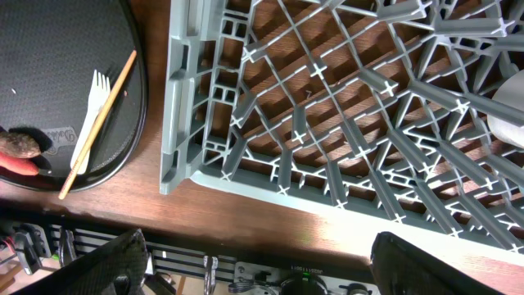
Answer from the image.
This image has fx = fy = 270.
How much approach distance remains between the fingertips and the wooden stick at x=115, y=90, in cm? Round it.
approx. 24 centimetres

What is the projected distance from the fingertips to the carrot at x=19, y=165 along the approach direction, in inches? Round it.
approx. 10 inches

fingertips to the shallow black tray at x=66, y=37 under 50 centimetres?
yes

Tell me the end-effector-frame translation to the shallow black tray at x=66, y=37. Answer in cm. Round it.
22 centimetres left, then 6 centimetres up, then 25 centimetres forward

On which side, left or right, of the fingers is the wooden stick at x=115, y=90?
left

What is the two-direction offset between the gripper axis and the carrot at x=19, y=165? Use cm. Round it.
33 centimetres left, then 10 centimetres down

